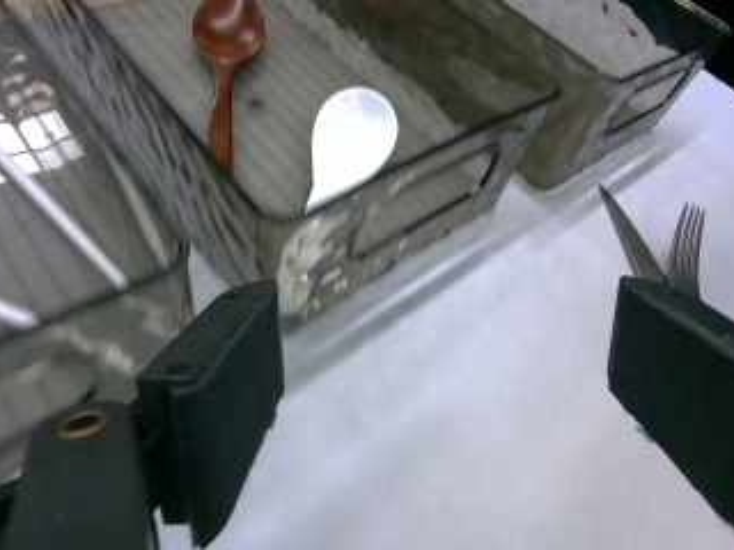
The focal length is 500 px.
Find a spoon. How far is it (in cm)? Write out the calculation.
Position in the image: (356, 122)
Opposite edges: (313, 146), (389, 153)
Size in pixels = sqrt((389 - 313)^2 + (153 - 146)^2) = 76 px
Real size ≈ 3.9 cm
Distance = focal length * real size / size in pixels = 500 * 3.9 / 76 = 25.7 cm
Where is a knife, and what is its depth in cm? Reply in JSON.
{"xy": [643, 262], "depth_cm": 28.0}
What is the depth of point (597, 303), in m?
0.258
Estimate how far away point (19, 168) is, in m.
0.215
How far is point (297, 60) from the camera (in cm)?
31.5
